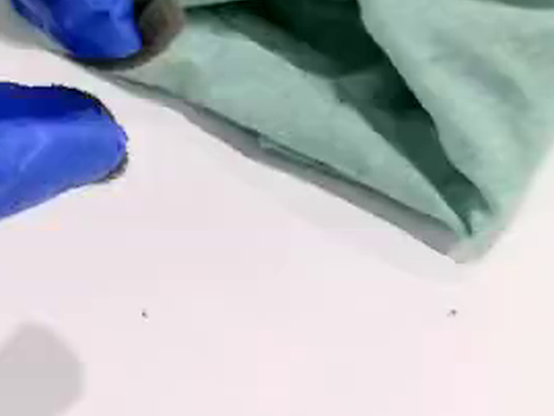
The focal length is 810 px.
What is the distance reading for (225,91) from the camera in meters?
0.132

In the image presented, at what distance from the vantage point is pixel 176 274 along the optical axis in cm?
11.4

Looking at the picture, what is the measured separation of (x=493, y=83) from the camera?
0.396 ft

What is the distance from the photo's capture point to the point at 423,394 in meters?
0.104

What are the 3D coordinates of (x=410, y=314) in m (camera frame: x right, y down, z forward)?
(0.017, 0.014, 0.112)

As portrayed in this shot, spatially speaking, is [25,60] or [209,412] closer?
[209,412]

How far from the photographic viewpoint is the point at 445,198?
0.120 meters

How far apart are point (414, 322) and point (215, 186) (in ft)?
0.118

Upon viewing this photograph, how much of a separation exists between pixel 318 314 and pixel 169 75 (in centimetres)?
5.0

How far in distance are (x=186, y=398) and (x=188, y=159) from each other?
1.61 inches

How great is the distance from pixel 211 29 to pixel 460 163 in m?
0.050

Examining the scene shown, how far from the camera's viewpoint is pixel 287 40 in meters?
0.141

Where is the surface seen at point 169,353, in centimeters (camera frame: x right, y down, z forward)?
(-1.4, 1.9, 10.6)

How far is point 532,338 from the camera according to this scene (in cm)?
11.0

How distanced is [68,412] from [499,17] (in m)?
0.081

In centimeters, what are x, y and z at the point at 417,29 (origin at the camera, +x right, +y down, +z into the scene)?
(2.0, -2.6, 12.3)

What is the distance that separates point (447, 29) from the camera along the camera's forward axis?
4.79 inches

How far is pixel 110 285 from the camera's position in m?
0.112
